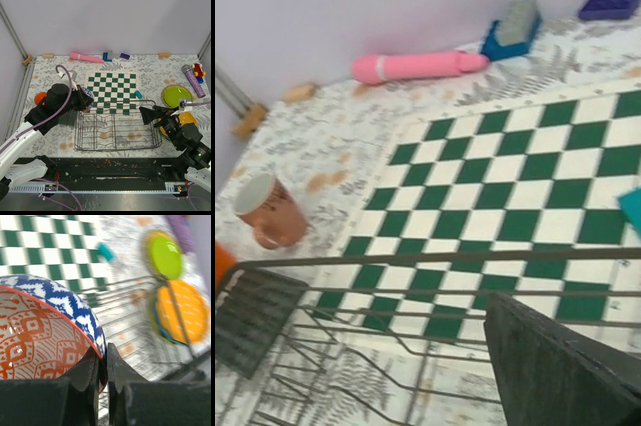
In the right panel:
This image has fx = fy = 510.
How much deeper does the spot at (334,13) sit in the image than the dark grey mat near (251,314) (centimeters)? Format: JSON
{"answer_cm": 19.3}

Is it the case that the spot at (615,81) lies farther from the camera than the spot at (327,64)? Format: JSON
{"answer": false}

What's the length of the vector from the dark grey mat near (251,314) to the spot at (352,188) (centimeters)? Format: JSON
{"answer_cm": 20.7}

camera-to-spot at (417,75) minus camera-to-spot at (572,153) (centimeters)? Format: JSON
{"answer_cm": 21.6}

Let me know the depth of the spot at (320,274). (Unit: centimeters) Format: JSON
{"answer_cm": 58.0}

What's the depth to the spot at (352,188) (centimeters)? Format: JSON
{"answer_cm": 66.2}

